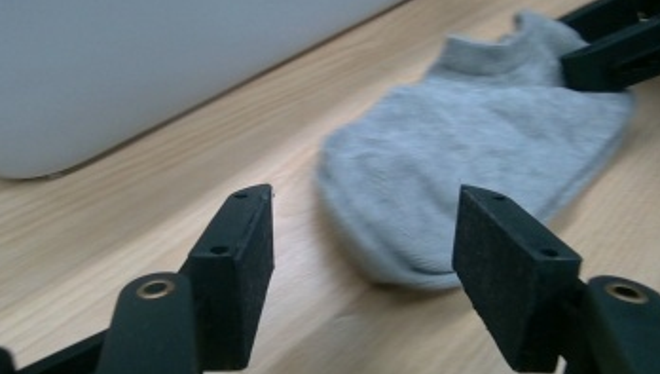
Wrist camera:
From the viewpoint of this photo, point (29,128) is 14 centimeters away.
Of point (562,99) and point (492,331), the shallower in depth is point (492,331).
Depth comparison of the sock at (469,156) and point (44,308): the farther is the sock at (469,156).
Seen from the camera, point (167,243) lies at a depth of 14 centimeters.
Point (133,84) appears at a camera distance of 15 centimeters.
Relative to the camera, point (8,211) sits at a depth of 15 centimeters.
The Euclidean distance from the sock at (469,156) to point (492,331) measures 9 centimeters.
